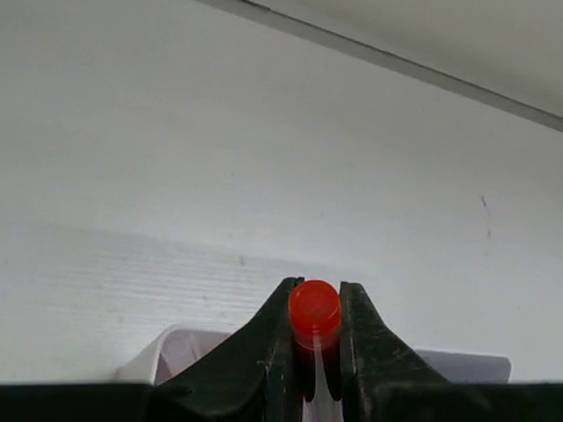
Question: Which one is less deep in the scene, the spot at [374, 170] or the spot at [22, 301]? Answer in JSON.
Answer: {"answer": "spot at [22, 301]"}

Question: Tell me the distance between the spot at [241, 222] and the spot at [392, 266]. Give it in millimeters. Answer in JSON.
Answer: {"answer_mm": 131}

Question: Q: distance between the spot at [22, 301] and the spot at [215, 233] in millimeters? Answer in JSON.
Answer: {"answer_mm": 124}

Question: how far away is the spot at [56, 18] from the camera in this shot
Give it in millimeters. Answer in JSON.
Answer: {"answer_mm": 390}

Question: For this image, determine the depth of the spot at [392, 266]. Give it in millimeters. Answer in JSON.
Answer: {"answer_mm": 432}

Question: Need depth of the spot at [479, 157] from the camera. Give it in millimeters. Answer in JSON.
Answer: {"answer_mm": 518}

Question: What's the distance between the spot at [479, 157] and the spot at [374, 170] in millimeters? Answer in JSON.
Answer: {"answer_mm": 134}

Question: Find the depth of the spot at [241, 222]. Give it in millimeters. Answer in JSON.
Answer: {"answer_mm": 392}

